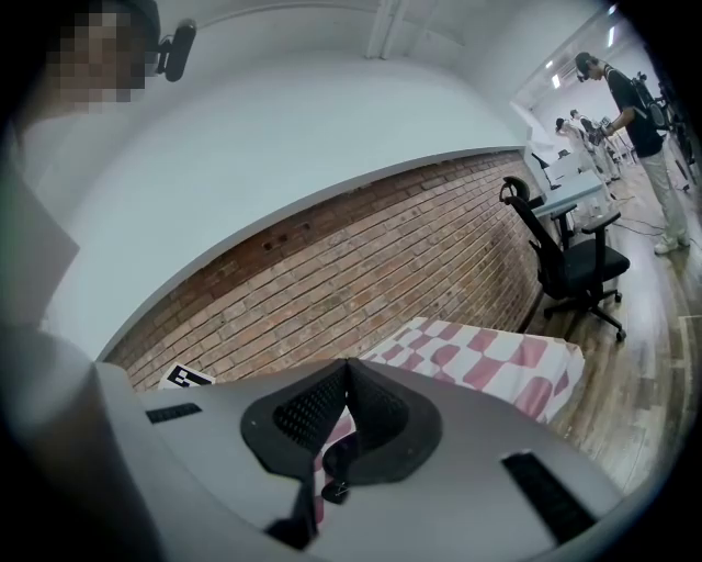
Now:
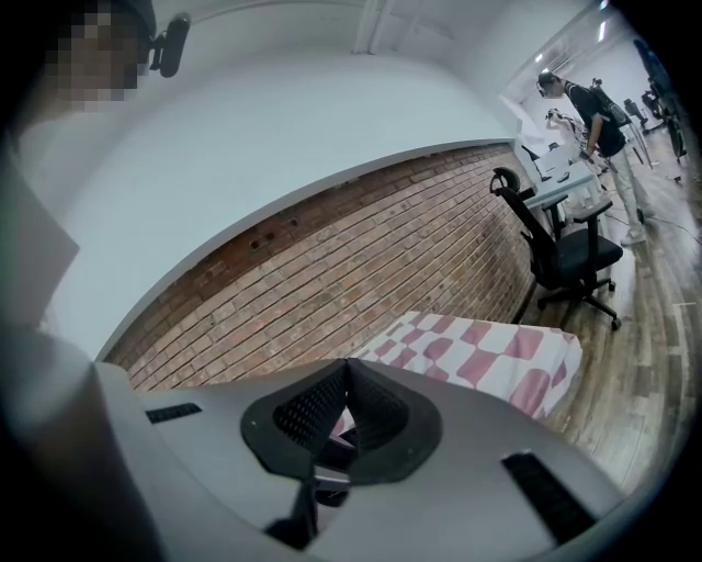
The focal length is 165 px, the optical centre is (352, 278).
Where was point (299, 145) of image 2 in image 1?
[314, 150]
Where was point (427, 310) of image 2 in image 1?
[434, 316]
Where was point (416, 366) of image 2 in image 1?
[423, 370]
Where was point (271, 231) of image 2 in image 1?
[284, 233]
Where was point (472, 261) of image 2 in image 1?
[480, 269]
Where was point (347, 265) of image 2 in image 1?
[357, 269]
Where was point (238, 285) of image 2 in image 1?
[250, 286]
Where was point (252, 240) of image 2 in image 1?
[265, 242]
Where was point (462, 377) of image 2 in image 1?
[468, 382]
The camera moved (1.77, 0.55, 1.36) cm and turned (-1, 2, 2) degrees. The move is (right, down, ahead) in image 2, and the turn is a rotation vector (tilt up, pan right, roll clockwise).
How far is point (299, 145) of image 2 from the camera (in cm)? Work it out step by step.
In image 1: (314, 150)
Lens distortion: too large to triangulate
Depth: about 58.1 cm
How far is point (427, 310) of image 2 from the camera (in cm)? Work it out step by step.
In image 1: (434, 316)
Lens distortion: small
Without the rotation = (434, 316) rotated by (1, -2, -2) degrees = (428, 310)
Parallax in x = 428 - 427 = 1 px, too small to triangulate
Depth: about 77.7 cm
